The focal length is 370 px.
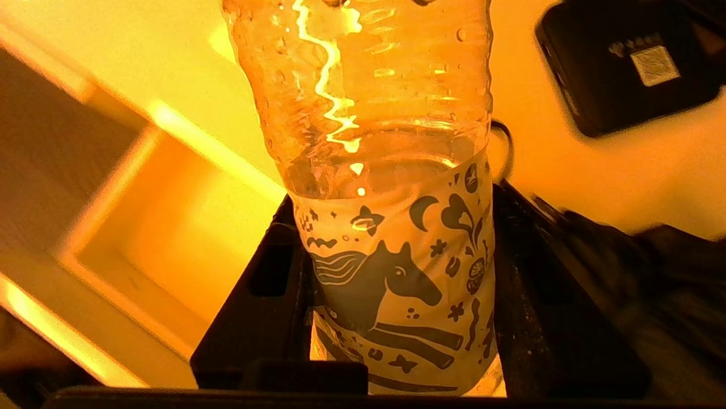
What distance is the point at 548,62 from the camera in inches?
9.69

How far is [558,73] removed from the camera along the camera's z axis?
241 mm

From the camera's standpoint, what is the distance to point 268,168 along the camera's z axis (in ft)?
0.919

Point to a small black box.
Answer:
(629, 63)

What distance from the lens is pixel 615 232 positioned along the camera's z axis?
0.221 metres

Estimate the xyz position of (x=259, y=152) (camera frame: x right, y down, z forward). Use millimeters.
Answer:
(-82, -41, 282)

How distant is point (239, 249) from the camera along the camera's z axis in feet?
1.325

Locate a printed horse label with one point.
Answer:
(392, 284)

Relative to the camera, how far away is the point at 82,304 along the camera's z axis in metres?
0.331

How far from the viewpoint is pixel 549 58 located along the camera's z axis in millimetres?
243

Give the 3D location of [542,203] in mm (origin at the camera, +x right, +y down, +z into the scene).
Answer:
(116, -2, 239)

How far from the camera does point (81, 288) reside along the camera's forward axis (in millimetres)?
356
